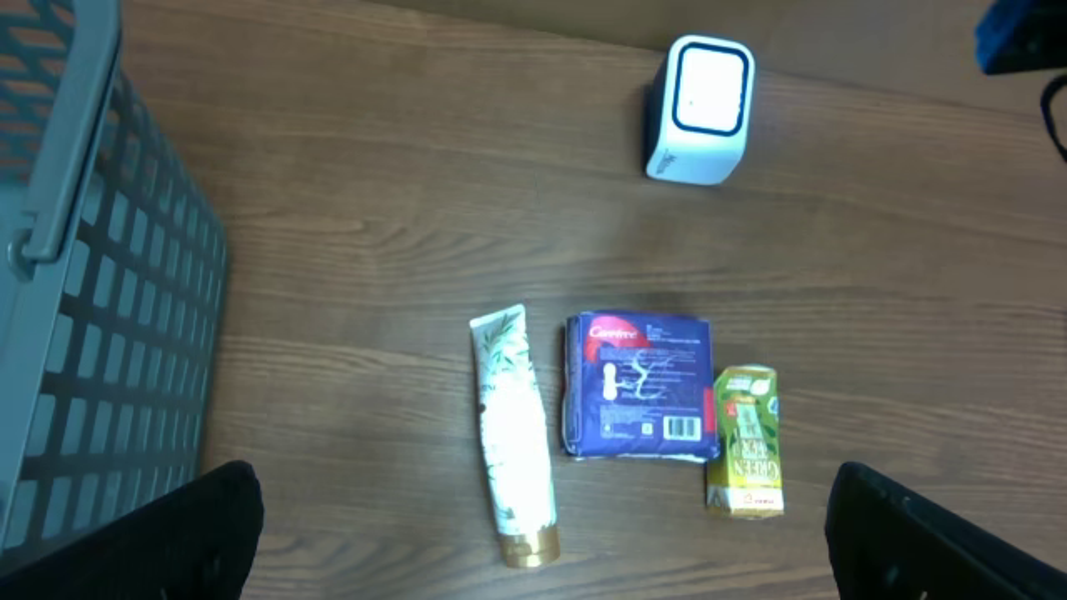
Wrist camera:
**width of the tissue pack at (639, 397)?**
126 mm

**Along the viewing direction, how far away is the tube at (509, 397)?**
448 mm

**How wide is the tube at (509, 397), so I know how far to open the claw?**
53 mm

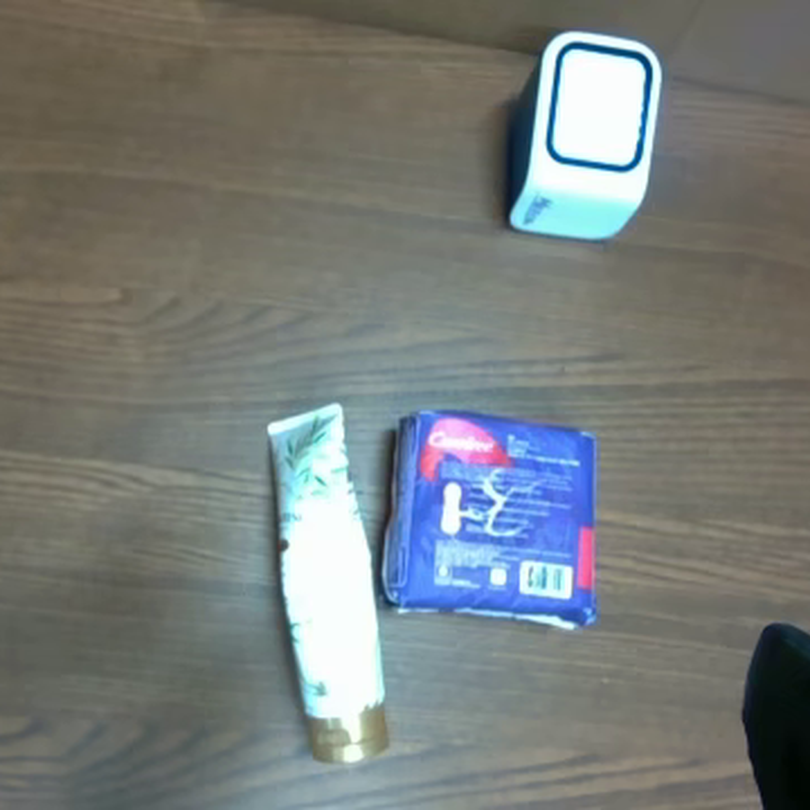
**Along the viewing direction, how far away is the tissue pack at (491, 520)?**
452 mm

